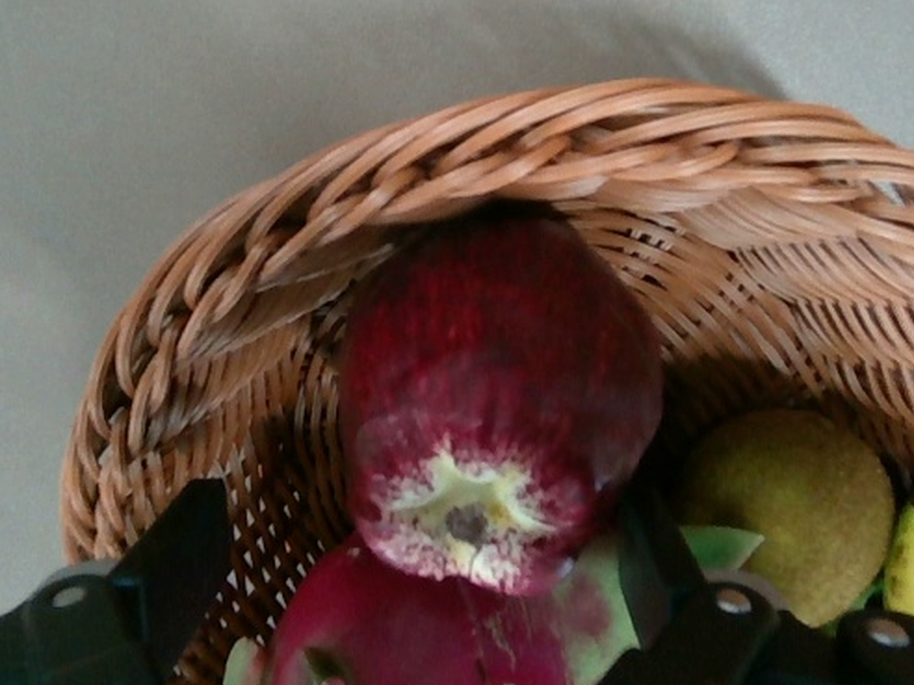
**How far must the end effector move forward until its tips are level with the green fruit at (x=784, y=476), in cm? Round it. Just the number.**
1

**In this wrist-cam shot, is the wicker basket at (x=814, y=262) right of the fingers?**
Yes.

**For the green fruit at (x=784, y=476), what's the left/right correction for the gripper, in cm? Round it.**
right by 9

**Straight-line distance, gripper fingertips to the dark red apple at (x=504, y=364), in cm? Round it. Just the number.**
6

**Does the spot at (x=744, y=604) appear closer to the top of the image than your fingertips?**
No.

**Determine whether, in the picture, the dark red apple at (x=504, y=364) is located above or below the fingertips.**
Above.

